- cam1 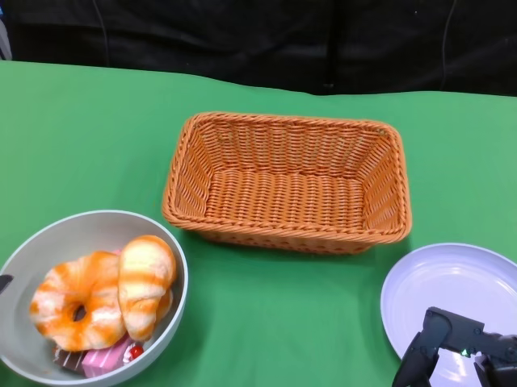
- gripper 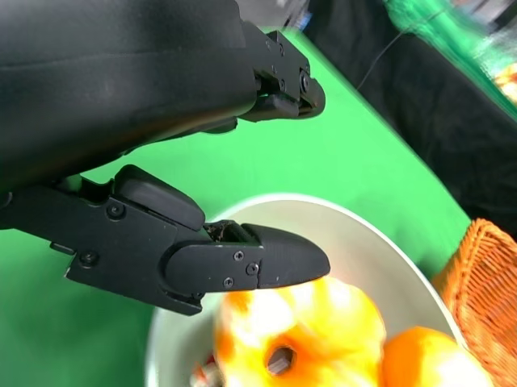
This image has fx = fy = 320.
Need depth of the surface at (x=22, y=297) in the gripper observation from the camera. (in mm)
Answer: 206 mm
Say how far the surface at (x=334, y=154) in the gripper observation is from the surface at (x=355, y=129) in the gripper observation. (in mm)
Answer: 90 mm
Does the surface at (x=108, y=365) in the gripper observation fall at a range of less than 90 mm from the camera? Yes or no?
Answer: No
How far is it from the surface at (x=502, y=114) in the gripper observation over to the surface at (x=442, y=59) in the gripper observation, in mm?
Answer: 174 mm
